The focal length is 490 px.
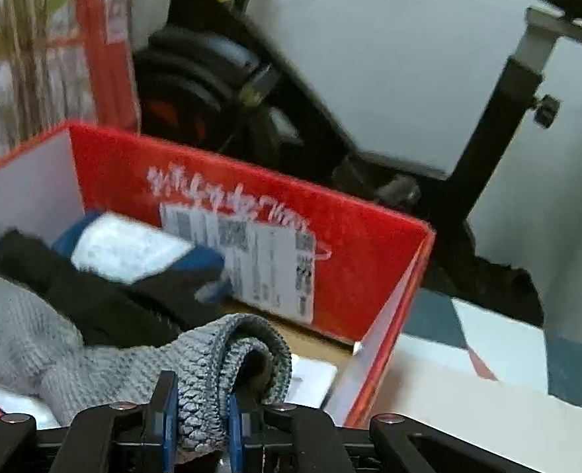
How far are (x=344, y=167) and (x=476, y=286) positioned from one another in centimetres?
46.9

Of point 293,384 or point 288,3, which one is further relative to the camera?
point 288,3

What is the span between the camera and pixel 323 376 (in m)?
0.311

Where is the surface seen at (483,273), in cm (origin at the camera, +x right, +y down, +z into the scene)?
(45.7, 8.0, 110.1)

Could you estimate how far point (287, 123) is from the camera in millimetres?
904

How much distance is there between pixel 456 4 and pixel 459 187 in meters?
0.401

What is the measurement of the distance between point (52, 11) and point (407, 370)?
67.0 cm

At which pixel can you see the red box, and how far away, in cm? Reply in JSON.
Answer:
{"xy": [358, 262], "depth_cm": 32.6}

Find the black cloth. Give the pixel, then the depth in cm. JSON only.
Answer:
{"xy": [94, 296], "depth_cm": 28.1}

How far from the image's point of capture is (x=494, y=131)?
2.421ft

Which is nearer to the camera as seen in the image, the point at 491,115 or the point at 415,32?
the point at 491,115

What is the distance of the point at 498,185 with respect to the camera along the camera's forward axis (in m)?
1.063

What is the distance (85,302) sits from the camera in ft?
0.907

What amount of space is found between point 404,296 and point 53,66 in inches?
25.72

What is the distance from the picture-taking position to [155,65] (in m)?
0.910

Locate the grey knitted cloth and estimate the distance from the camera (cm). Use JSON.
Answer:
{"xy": [206, 388], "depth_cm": 12.2}

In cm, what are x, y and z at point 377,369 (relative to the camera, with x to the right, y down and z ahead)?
(3.6, 5.3, 19.3)

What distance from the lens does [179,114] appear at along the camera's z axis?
0.945 m

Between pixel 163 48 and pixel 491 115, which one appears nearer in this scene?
pixel 491 115

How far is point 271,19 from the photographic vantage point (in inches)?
42.43
